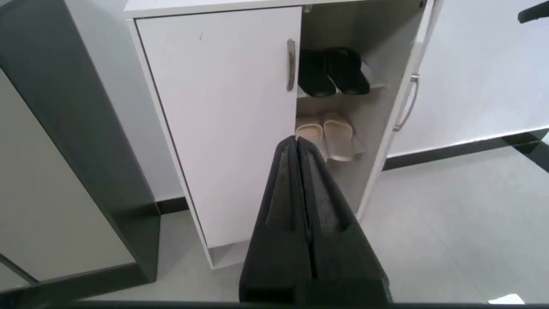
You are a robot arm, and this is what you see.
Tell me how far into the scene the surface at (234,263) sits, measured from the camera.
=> The camera is separated from the surface at (234,263) by 893 millimetres.
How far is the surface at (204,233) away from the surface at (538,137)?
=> Taking depth into account, the surface at (204,233) and the surface at (538,137) are 1523 millimetres apart.
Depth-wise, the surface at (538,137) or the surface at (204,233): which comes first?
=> Between the surface at (538,137) and the surface at (204,233), the one that comes first in depth is the surface at (204,233).
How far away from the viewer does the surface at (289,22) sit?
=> From where the picture was taken, the surface at (289,22) is about 436 millimetres away.
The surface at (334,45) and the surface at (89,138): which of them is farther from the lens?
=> Comparing how far the surface at (334,45) and the surface at (89,138) are from the camera, the farther is the surface at (334,45).
